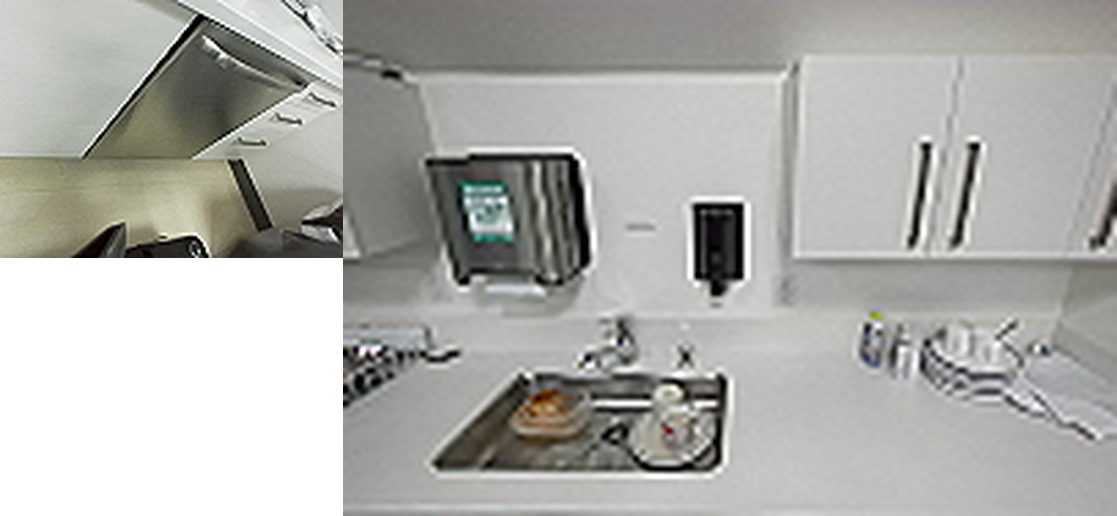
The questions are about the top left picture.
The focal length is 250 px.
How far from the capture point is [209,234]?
135.6 cm

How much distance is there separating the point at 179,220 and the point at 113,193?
38.4 centimetres

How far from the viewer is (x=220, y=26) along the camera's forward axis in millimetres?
553

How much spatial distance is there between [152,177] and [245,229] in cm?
71.0

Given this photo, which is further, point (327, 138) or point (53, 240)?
point (327, 138)

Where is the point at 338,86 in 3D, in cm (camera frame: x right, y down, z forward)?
(67.2, -17.1, 102.8)

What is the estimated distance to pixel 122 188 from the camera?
1.17 m

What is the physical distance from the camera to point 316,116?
1383 mm

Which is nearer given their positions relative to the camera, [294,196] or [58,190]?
[58,190]

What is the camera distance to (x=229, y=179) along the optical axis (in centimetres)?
172.1

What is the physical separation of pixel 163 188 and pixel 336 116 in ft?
3.21

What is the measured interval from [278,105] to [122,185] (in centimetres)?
78.9

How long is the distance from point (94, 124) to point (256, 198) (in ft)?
4.03

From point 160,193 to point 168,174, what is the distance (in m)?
0.14

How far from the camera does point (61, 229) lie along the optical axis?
0.92 meters

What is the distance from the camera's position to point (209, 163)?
1.68 metres

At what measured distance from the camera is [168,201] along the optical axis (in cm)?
130.0

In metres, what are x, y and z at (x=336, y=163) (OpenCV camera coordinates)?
(0.852, 0.178, 1.325)

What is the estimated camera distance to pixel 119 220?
1072mm

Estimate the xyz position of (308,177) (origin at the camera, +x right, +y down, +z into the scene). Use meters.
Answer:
(0.761, 0.267, 1.415)

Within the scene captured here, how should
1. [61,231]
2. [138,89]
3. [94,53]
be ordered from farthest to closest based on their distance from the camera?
[61,231] > [138,89] > [94,53]

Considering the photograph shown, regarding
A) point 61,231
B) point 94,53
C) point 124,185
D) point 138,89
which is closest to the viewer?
point 94,53

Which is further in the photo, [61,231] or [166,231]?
[166,231]
